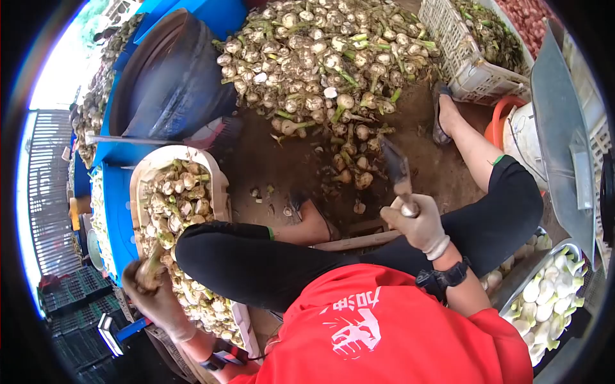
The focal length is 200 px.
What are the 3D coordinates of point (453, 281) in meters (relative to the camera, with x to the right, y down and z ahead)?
(0.224, 0.135, 0.244)

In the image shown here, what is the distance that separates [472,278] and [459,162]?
0.500m

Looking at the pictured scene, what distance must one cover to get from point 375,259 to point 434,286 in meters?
0.202

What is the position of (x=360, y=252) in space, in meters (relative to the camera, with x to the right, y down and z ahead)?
(0.116, 0.145, 0.512)

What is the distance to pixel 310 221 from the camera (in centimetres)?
58.5

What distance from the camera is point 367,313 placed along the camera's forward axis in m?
0.224

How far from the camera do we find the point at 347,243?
0.506 m

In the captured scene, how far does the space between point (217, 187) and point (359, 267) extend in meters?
0.410

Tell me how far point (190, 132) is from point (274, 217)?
0.475 metres

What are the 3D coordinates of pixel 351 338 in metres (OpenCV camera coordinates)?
(0.040, 0.166, 0.187)

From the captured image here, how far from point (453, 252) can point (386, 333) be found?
0.177m

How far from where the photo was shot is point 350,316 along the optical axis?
0.738 ft

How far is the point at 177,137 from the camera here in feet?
1.877

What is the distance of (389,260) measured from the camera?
452 millimetres

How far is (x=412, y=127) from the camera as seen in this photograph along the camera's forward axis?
0.606 m

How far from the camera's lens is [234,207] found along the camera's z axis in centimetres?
78.7

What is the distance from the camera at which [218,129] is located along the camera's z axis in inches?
26.21

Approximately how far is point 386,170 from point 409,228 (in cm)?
40.9
